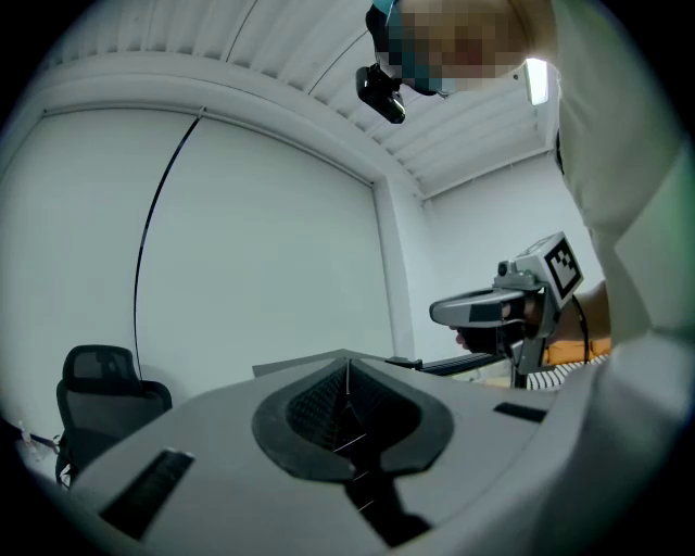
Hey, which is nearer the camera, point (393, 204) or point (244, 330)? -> point (244, 330)
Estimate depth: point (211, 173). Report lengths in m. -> 0.73 meters
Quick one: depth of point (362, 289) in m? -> 1.37 meters
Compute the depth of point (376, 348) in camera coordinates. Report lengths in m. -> 1.35 meters
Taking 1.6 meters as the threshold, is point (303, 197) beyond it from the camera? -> nope
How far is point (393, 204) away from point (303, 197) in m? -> 0.98 meters
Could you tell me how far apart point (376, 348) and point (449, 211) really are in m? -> 2.17 meters
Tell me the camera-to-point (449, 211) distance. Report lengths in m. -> 2.11 meters
